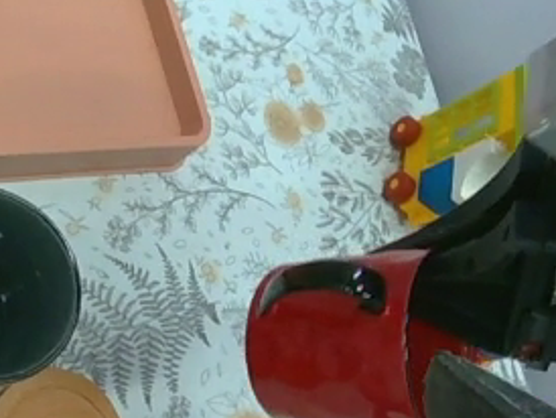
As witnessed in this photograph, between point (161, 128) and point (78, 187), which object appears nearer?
point (78, 187)

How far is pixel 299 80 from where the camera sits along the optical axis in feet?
2.283

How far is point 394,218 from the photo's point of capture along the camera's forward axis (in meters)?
0.726

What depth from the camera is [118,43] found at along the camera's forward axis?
544 mm

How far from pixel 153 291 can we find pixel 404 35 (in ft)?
1.471

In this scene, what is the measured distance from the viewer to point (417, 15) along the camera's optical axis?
0.906 m

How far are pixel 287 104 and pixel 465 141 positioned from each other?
15.7 centimetres

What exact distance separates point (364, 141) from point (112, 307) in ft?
1.068

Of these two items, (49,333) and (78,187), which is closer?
(49,333)

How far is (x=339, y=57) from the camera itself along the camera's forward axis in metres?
0.748

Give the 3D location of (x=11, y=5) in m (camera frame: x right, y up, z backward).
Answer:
(-0.167, 0.127, -0.494)

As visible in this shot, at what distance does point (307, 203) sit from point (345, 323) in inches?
12.20

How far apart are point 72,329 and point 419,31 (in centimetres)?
64.9

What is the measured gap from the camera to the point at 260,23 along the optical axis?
0.684m

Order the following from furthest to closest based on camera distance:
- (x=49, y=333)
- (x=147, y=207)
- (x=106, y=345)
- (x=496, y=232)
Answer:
(x=147, y=207) > (x=106, y=345) > (x=49, y=333) > (x=496, y=232)

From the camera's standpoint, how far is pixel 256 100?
64.8cm

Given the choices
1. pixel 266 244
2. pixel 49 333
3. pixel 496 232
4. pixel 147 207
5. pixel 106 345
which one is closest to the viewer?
pixel 496 232

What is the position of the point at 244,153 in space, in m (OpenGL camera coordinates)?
(-0.027, 0.042, -0.619)

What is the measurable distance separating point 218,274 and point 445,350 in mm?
207

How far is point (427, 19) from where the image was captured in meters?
0.900

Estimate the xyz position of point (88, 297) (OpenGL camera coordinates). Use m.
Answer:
(-0.117, -0.054, -0.481)

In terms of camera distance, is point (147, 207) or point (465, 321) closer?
point (465, 321)

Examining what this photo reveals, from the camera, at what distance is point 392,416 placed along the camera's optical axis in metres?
0.344
